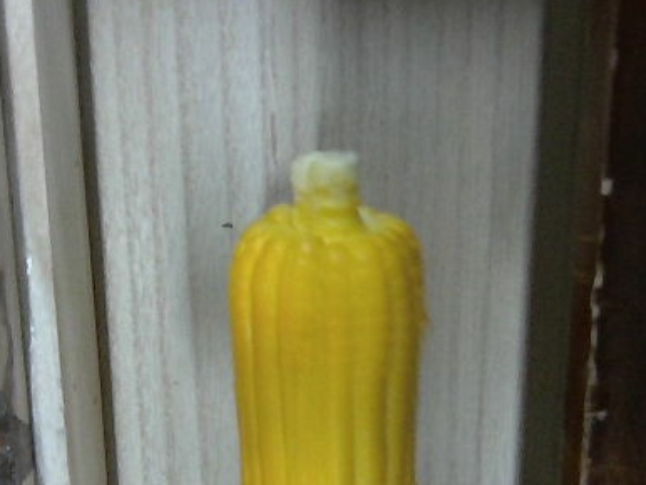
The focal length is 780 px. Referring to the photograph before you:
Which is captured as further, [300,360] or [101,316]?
[101,316]

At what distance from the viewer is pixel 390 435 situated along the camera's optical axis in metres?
0.21

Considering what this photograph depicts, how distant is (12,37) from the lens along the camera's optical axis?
18.5 centimetres

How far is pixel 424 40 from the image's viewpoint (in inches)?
9.10

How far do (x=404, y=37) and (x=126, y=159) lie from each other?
0.291 ft

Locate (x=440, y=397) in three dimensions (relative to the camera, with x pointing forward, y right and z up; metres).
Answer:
(0.245, 0.037, -0.049)

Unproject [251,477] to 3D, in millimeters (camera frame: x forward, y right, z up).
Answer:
(216, -20, -67)

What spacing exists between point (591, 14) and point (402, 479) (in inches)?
5.08

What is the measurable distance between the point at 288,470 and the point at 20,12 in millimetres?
133

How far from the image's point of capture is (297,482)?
0.21 m

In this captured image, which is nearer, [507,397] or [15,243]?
[15,243]

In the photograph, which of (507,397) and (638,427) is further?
(507,397)

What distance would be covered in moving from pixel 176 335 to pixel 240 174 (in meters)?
0.05

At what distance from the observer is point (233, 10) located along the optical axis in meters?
0.23

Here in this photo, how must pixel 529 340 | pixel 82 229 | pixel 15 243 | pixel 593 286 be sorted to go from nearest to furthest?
pixel 593 286 → pixel 15 243 → pixel 82 229 → pixel 529 340

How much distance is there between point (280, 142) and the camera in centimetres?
23.2

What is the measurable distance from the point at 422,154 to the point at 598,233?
8.8cm

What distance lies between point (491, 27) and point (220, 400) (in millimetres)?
139

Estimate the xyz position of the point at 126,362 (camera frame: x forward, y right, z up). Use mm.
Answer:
(238, -61, -37)

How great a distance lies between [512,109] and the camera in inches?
9.24

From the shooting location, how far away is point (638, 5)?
0.15 meters

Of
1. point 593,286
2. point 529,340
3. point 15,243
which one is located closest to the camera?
point 593,286

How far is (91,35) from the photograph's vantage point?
223 mm
